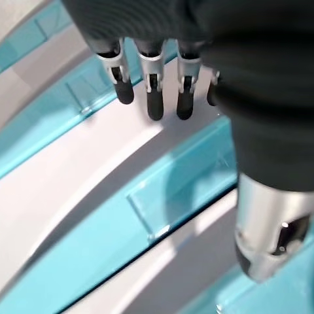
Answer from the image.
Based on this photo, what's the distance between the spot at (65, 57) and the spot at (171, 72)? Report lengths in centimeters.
About 12.8 centimeters

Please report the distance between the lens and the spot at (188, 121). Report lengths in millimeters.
About 175 millimeters

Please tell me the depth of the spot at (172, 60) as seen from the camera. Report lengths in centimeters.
About 19.6 centimeters

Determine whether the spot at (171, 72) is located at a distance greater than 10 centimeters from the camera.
Yep

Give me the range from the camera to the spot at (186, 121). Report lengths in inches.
About 6.9 inches

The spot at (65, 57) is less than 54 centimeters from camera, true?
Yep

